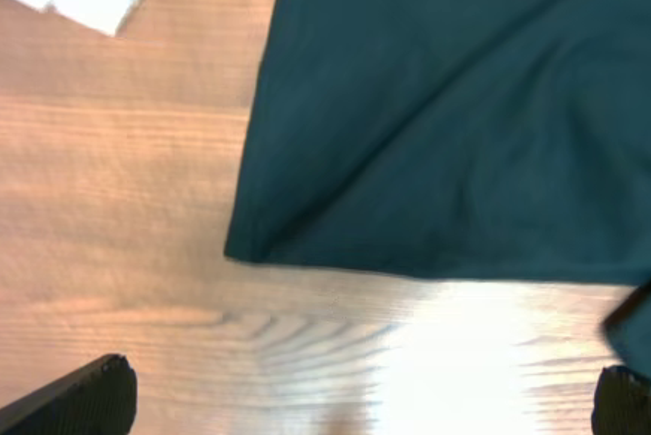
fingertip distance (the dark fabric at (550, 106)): 0.320 m.
